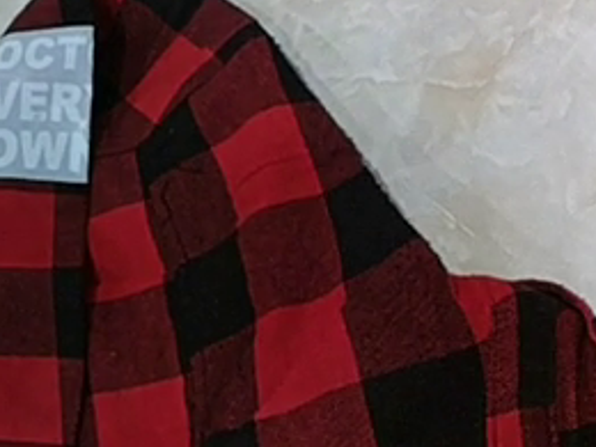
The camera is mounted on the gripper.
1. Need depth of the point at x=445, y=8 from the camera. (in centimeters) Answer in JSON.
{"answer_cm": 33.3}
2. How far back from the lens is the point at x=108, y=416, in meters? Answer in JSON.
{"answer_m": 0.293}
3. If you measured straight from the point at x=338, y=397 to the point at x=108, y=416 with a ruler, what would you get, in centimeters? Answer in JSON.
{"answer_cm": 10.0}
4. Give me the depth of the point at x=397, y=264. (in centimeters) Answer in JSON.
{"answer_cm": 25.2}
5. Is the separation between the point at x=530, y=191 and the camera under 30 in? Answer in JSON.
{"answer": true}
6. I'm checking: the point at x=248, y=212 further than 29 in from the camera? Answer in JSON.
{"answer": false}
